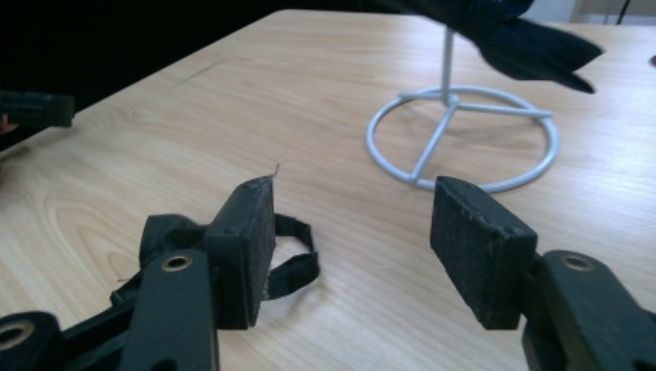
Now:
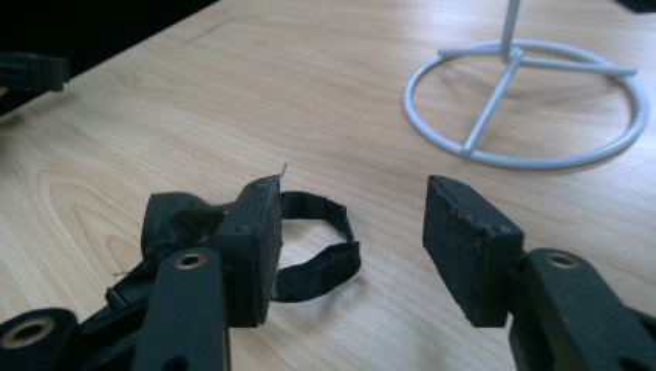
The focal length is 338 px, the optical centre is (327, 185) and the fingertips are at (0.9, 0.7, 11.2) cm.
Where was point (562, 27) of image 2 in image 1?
[500, 74]
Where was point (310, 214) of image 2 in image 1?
[282, 231]
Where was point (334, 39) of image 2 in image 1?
[312, 81]
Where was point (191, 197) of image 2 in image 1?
[182, 218]
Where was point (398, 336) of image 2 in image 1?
[348, 328]
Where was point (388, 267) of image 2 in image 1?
[343, 274]
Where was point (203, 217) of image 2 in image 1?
[192, 235]
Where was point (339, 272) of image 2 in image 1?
[301, 277]
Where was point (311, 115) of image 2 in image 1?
[288, 148]
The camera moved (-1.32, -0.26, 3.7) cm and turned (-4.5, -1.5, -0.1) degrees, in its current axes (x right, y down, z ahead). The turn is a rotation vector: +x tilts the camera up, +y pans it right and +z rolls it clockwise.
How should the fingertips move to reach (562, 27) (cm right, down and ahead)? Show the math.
Same point in image 1: (500, 74)
Lens distortion: small
Without the rotation = (500, 74) rotated by (4.5, 1.5, 0.1) degrees = (517, 42)
Parallax in x = 517 - 562 = -45 px
Pixels from centre = 517 - 327 = 190 px
Depth = (focal length · move right - pixels from centre · move ahead) / parallax = (338 · (-1.32) - 190 · 3.7) / (-45) = (-446.16 - 703) / (-45) = -1149.16 / (-45) = 25.5 cm
Right of the camera ≈ 17.9 cm
Down from the camera ≈ -12.2 cm
From the fingertips = (right, down, depth) - fingertips = (17.9, -12.2, 25.5) - (0.9, 0.7, 11.2) = (17.0, -12.9, 14.3) cm
Between the fingers? no
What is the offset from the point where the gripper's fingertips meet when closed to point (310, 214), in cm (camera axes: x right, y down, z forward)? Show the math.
Same point in image 1: (282, 231)
Lens distortion: small
Without the rotation = (282, 231) rotated by (4.5, 1.5, 0.1) degrees = (291, 204)
Parallax in x = 291 - 310 = -19 px
Pixels from centre = 291 - 327 = -36 px
Depth = (focal length · move right - pixels from centre · move ahead) / parallax = (338 · (-1.32) - (-36) · 3.7) / (-19) = (-446.16 - (-133.2)) / (-19) = -312.96 / (-19) = 16.5 cm
Right of the camera = (x - centre x) · depth / focal length = (310 - 327) · 16.5 / 338 = -0.8 cm
Down from the camera = (y - centre y) · depth / focal length = (214 - 185) · 16.5 / 338 = 1.4 cm
From the fingertips = (right, down, depth) - fingertips = (-0.8, 1.4, 16.5) - (0.9, 0.7, 11.2) = (-1.7, 0.7, 5.3) cm
Between the fingers? no
